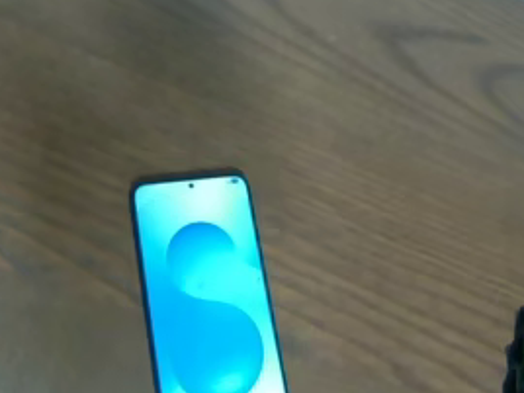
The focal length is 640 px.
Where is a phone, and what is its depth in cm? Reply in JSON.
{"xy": [219, 374], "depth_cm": 35.6}
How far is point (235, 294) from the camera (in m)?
0.374
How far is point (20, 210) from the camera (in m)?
0.358
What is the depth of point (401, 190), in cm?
44.9
